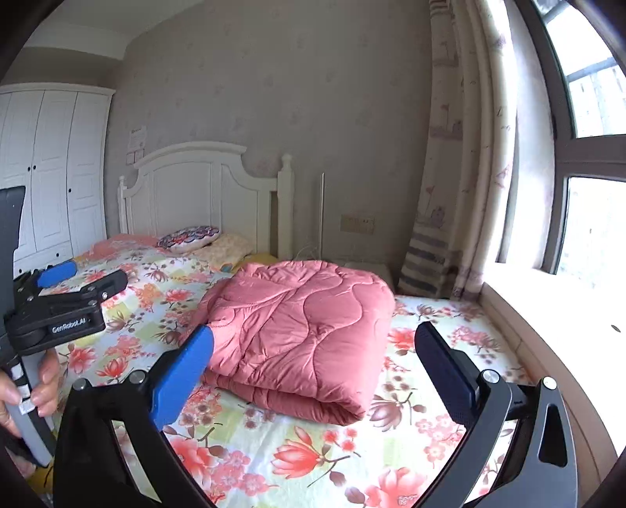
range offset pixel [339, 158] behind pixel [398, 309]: 63.8 centimeters
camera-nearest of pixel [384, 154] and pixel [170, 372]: pixel [170, 372]
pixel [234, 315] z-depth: 27.5 centimeters
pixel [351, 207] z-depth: 121.4 centimeters
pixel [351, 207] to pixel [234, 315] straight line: 103.5 centimeters
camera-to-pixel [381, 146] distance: 109.5 centimeters
